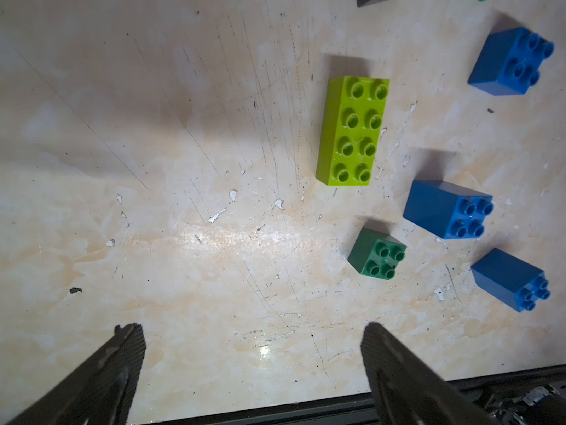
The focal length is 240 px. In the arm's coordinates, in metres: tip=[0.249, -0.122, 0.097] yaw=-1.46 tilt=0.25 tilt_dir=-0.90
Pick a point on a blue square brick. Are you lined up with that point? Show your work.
Blue square brick: at (510, 279)
Where the gripper would land: (224, 235)
Error right in the picture: about 0.262 m
Error up in the picture: about -0.056 m
Picture right, in the arm's axes = (cos(yaw), sin(yaw)) = (cos(-1.46), sin(-1.46)) = (0.111, -0.994)
Picture up, in the arm's axes = (-sin(yaw), cos(yaw)) = (0.994, 0.111)
Move = error right * picture right + error up * picture up = 0.262 * (0.111, -0.994) + (-0.056) * (0.994, 0.111) = (-0.027, -0.267) m
Goal = tip + move = (0.249, -0.122) + (-0.027, -0.267) = (0.222, -0.389) m
Distance to move = sqrt((-0.027)^2 + (-0.267)^2) = 0.268 m
Lined up (within 0.02 m)? 0.268 >= 0.02, so no
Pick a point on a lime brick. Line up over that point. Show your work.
Lime brick: at (357, 96)
Where the gripper would land: (224, 235)
Error right in the picture: about 0.079 m
Error up in the picture: about 0.089 m
Picture right, in the arm's axes = (cos(yaw), sin(yaw)) = (cos(-1.46), sin(-1.46)) = (0.111, -0.994)
Picture up, in the arm's axes = (-sin(yaw), cos(yaw)) = (0.994, 0.111)
Move = error right * picture right + error up * picture up = 0.079 * (0.111, -0.994) + 0.089 * (0.994, 0.111) = (0.097, -0.069) m
Goal = tip + move = (0.249, -0.122) + (0.097, -0.069) = (0.346, -0.191) m
Distance to move = sqrt(0.097^2 + (-0.069)^2) = 0.119 m
Already lined up (within 0.02 m)? 0.119 >= 0.02, so no
